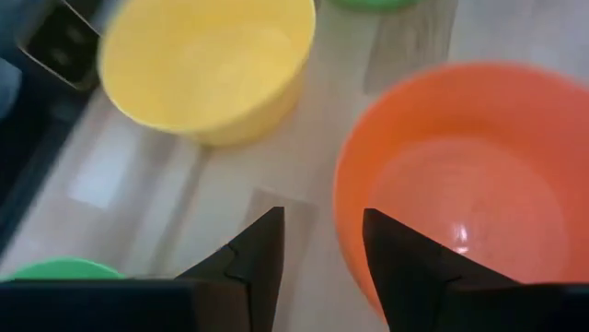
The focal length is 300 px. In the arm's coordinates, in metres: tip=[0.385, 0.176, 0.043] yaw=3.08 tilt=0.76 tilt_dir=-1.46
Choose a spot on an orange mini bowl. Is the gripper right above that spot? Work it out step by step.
Orange mini bowl: at (465, 156)
Going straight down, the gripper lands at: (332, 241)
Error right in the image ≈ 0.071 m
Error up in the image ≈ 0.040 m
Image right, in the arm's axes = (cos(yaw), sin(yaw)) = (cos(3.08), sin(3.08)) = (-0.998, 0.062)
Image up, in the arm's axes = (-sin(yaw), cos(yaw)) = (-0.062, -0.998)
Move = error right × image right + error up × image up = 0.071 × (-0.998, 0.062) + 0.040 × (-0.062, -0.998) = (-0.073, -0.036) m
Goal = tip + move = (0.385, 0.176) + (-0.073, -0.036) = (0.312, 0.140) m
Distance to move = √((-0.073)² + (-0.036)²) = 0.081 m
Lined up (within 0.02 m)? 0.081 ≥ 0.02, so no
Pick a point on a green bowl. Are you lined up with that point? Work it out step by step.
Green bowl: at (70, 267)
Going straight down, the gripper lands at: (332, 241)
Error right in the image ≈ -0.109 m
Error up in the image ≈ -0.016 m
Image right, in the arm's axes = (cos(yaw), sin(yaw)) = (cos(3.08), sin(3.08)) = (-0.998, 0.062)
Image up, in the arm's axes = (-sin(yaw), cos(yaw)) = (-0.062, -0.998)
Move = error right × image right + error up × image up = -0.109 × (-0.998, 0.062) + (-0.016) × (-0.062, -0.998) = (0.110, 0.009) m
Goal = tip + move = (0.385, 0.176) + (0.110, 0.009) = (0.495, 0.185) m
Distance to move = √(0.110² + 0.009²) = 0.110 m
Lined up (within 0.02 m)? 0.110 ≥ 0.02, so no
